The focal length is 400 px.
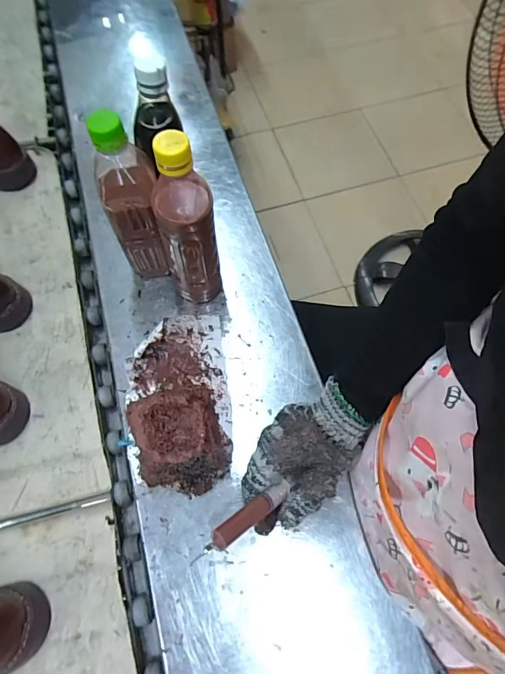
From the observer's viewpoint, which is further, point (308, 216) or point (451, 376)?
point (308, 216)

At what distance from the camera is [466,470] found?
0.27 metres

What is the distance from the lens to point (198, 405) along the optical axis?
1.208 ft

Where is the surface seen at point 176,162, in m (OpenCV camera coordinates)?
(-0.061, -0.141, 0.320)

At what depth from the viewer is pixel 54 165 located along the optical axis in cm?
62.1

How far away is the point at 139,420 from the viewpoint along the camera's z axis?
0.35 metres

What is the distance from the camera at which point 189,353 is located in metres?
0.47

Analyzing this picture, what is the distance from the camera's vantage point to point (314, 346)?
0.59 metres

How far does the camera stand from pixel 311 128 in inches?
59.59

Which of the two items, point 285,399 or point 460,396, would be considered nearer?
point 460,396

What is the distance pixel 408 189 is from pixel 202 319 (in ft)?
4.29

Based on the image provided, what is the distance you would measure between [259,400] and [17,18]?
865 mm

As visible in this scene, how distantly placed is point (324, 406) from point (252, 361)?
11.0 centimetres

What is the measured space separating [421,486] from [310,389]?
17.1 cm

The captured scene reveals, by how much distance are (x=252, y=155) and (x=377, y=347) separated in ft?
3.91

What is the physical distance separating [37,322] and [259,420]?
12.75 inches

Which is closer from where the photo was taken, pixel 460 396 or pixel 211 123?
pixel 460 396

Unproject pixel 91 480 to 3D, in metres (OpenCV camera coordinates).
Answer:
(-0.182, 0.162, 0.447)

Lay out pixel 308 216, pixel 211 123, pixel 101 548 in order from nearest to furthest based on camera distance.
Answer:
pixel 101 548 → pixel 211 123 → pixel 308 216

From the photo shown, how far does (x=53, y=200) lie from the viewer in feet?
1.95

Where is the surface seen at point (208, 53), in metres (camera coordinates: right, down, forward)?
(-0.129, -0.825, 1.152)

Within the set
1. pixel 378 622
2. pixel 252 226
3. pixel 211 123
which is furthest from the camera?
pixel 211 123

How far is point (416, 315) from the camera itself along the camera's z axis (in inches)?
21.36
